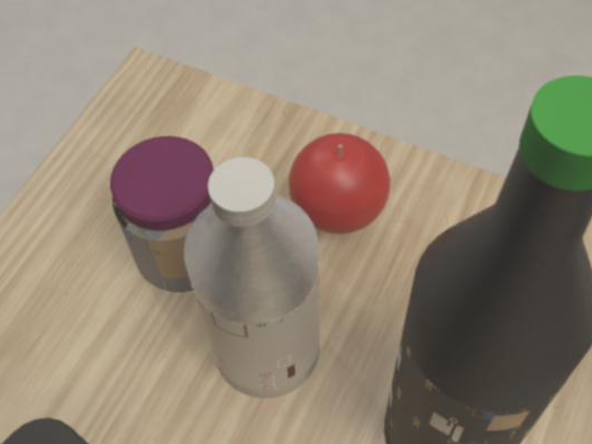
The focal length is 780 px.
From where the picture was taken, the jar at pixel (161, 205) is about 46.2cm away.
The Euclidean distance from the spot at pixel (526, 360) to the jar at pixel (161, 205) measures 24.3cm.
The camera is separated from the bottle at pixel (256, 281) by 37.7cm.
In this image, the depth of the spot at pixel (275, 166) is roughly 59.1cm.
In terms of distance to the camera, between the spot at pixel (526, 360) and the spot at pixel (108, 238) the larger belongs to the spot at pixel (108, 238).
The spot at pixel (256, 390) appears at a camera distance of 48.4cm.
